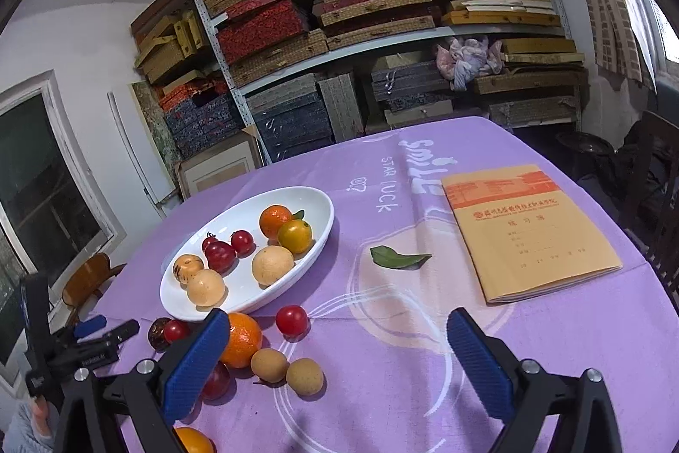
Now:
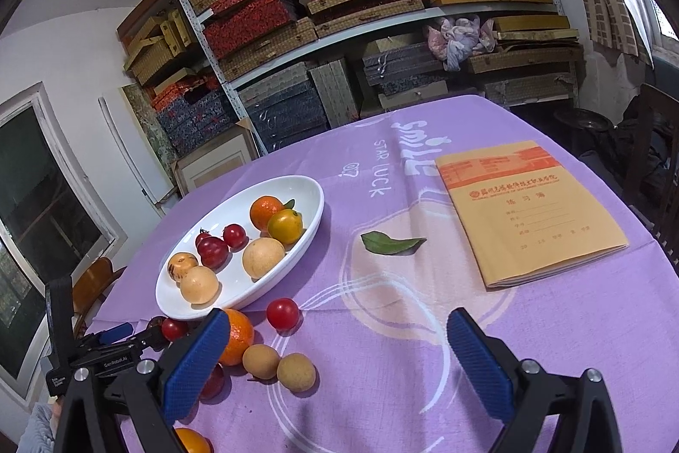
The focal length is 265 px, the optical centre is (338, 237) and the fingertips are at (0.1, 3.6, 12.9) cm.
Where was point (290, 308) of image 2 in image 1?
[299, 315]
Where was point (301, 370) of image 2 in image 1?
[311, 374]
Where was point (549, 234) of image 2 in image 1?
[548, 255]
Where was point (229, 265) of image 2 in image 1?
[235, 270]
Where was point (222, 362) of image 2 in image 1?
[228, 364]
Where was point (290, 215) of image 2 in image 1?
[300, 226]
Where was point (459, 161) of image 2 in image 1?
[465, 182]
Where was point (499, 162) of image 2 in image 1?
[503, 185]
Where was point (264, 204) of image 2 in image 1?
[275, 213]
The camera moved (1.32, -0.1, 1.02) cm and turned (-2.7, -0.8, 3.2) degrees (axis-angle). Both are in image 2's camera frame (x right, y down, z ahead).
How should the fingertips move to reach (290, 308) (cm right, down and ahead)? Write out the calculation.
Match in image 1: (299, 315)
Lens distortion: too large to triangulate
Depth ≈ 20.7 cm
Right of the camera ≈ -3.9 cm
Down from the camera ≈ 5.8 cm
From the fingertips = (right, down, depth) - fingertips = (-3.9, 5.8, 20.7) - (0.1, 3.6, 12.9) = (-4.0, 2.2, 7.8) cm
Between the fingers? no
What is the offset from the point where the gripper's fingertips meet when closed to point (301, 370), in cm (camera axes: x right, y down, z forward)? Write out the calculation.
Match in image 1: (311, 374)
Lens distortion: too large to triangulate
Depth ≈ 15.6 cm
Right of the camera ≈ -2.4 cm
Down from the camera ≈ 8.7 cm
From the fingertips = (right, down, depth) - fingertips = (-2.4, 8.7, 15.6) - (0.1, 3.6, 12.9) = (-2.5, 5.1, 2.7) cm
Between the fingers? no
